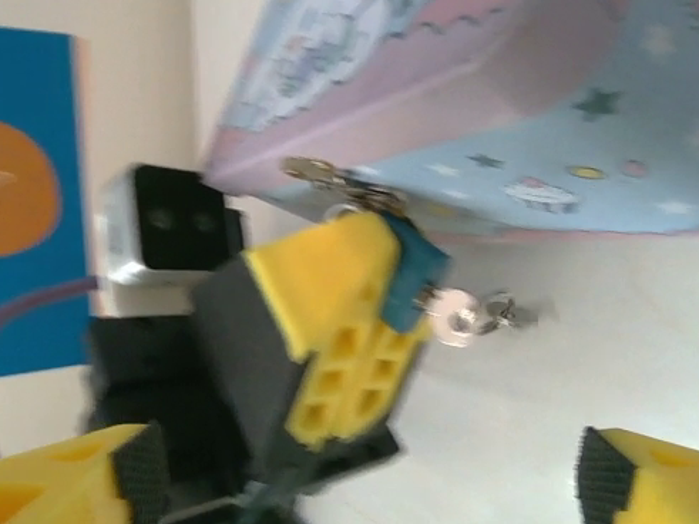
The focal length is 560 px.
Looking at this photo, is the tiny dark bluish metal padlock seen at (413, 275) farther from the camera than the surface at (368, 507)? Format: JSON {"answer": false}
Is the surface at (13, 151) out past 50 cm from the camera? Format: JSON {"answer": true}
